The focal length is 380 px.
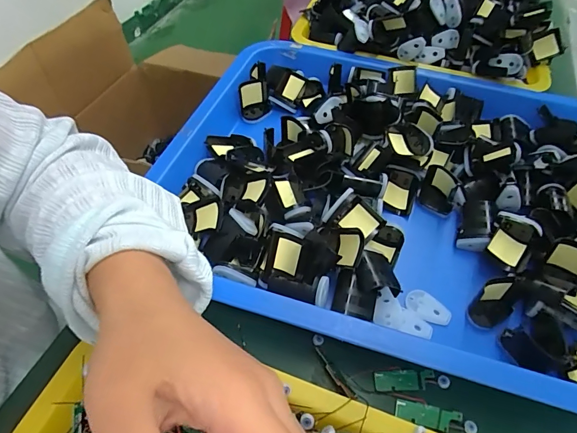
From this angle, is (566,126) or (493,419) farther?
(566,126)

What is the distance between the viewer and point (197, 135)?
15.05 inches

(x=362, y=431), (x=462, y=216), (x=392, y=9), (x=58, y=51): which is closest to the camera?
(x=362, y=431)

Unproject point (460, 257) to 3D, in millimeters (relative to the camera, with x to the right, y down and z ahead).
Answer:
(154, 37, 334)

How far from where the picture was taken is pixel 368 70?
0.44 m

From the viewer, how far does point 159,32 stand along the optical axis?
2.06 metres

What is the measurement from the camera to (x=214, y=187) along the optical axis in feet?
1.12

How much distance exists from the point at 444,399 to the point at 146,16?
7.349 feet

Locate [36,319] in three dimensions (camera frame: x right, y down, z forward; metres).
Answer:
(-0.192, 0.078, 0.305)

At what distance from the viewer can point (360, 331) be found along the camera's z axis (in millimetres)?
252

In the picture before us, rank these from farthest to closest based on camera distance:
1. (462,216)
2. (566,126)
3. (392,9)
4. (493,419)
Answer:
(392,9)
(566,126)
(462,216)
(493,419)

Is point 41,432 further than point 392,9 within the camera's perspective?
No

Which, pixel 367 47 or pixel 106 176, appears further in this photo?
pixel 367 47

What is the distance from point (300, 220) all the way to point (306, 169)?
0.203ft

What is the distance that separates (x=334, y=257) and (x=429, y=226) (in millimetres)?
120

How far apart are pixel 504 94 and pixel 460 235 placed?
0.654 feet

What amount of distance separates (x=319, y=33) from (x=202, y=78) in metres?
0.66

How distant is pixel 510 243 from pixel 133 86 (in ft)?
3.71

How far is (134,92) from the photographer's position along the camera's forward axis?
45.23 inches

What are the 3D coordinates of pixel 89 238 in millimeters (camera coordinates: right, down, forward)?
(-103, 11, 204)

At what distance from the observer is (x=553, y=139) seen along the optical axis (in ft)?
1.24

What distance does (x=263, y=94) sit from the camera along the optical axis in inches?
16.97

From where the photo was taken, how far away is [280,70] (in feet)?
1.50
